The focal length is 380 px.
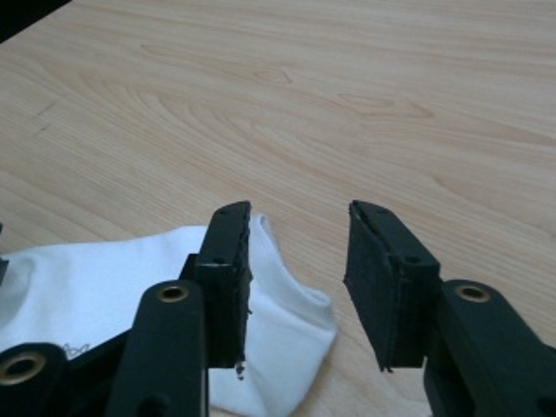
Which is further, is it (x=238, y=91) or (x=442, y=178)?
(x=238, y=91)

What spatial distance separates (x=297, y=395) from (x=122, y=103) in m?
0.239

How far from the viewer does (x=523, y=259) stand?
167 millimetres

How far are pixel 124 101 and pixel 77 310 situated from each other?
16.9cm

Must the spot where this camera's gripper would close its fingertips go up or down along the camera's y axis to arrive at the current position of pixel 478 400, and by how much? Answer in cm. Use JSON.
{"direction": "down", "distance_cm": 2.1}

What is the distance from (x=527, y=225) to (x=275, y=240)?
0.118m

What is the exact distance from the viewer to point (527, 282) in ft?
0.528

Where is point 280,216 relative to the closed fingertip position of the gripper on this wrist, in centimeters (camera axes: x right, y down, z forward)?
(-0.5, -0.2, 8.5)

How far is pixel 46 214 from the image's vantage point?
0.220 meters

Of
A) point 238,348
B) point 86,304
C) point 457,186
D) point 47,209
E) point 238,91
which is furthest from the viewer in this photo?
point 238,91

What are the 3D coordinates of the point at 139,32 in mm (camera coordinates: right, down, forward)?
(-130, -166, 349)

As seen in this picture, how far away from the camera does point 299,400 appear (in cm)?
14.1

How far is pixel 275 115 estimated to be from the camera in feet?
0.815

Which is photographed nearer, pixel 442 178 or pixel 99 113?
pixel 442 178

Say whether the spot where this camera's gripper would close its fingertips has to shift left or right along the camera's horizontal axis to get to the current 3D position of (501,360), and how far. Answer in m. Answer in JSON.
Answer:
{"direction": "right", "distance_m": 0.026}

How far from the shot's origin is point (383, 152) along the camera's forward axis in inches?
8.54

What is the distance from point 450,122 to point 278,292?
0.487 feet

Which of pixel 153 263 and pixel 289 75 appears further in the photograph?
pixel 289 75

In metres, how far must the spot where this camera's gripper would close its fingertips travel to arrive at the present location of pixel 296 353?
0.061

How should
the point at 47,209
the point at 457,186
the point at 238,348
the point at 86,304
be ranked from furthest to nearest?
the point at 47,209 → the point at 457,186 → the point at 86,304 → the point at 238,348

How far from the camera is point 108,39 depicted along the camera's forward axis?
349 millimetres

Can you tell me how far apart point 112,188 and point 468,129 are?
0.213 meters

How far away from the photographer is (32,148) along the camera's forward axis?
26.1cm

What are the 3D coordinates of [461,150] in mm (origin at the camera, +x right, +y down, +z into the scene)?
(101, -32, 210)

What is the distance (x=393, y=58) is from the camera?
0.272m

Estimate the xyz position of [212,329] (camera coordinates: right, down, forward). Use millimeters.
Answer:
(-13, 24, 74)

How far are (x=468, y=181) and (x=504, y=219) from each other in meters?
0.027
